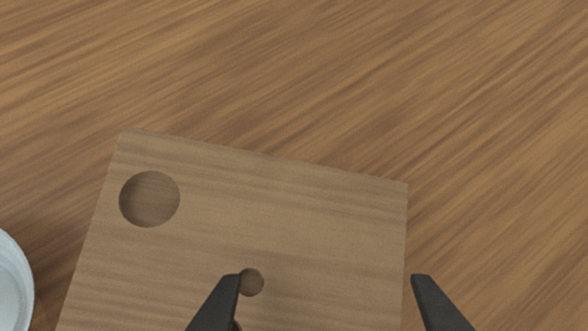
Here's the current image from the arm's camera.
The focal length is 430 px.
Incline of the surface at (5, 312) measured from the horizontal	0°
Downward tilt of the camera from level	68°
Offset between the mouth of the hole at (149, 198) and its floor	0.006 meters
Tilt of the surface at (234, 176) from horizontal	0°
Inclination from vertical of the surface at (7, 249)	26°
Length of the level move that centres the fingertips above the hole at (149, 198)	0.071 meters
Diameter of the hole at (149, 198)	0.023 meters
